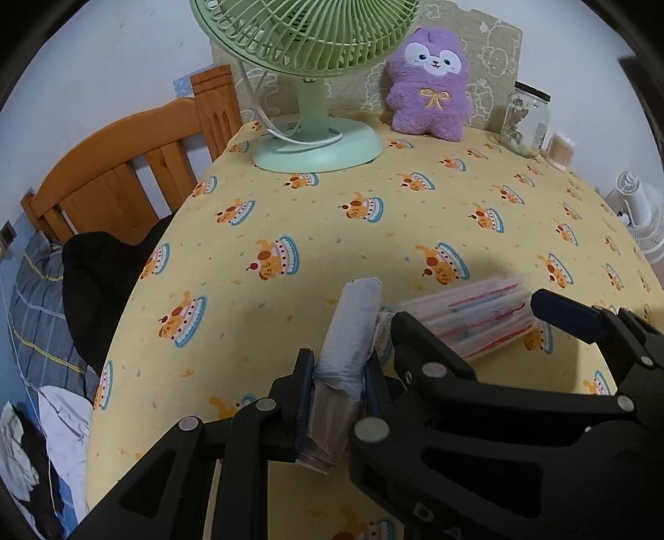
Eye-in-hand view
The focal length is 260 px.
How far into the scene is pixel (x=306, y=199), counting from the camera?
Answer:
It's roughly 8.7 in from the lens.
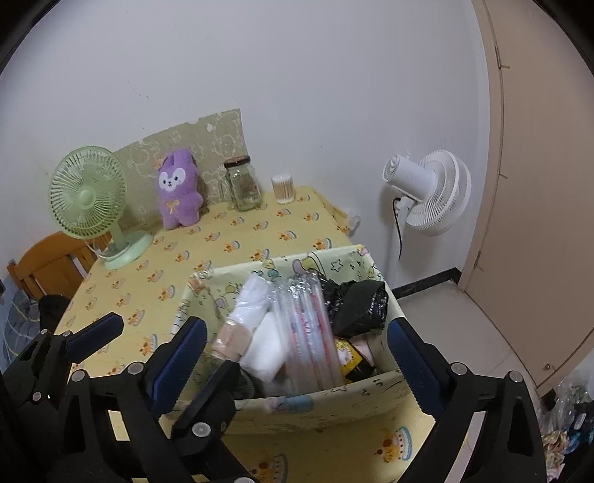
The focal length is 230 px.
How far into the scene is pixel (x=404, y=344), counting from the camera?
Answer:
It's roughly 3.4 in from the lens.
